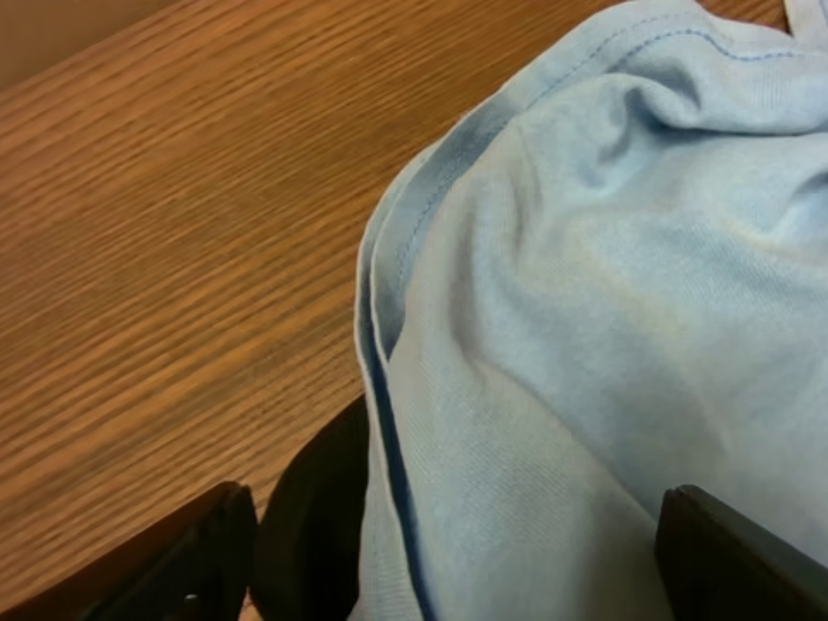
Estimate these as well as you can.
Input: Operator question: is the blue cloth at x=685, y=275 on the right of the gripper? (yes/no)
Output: Yes
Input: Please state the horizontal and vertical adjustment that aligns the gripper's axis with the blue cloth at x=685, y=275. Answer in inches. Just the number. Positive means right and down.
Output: [2.0, -1.0]
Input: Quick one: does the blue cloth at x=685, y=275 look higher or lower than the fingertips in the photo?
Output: Higher
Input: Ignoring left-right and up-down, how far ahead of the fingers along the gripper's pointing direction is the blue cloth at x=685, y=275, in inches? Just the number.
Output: 1.8
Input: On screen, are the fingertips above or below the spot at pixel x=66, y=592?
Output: Above
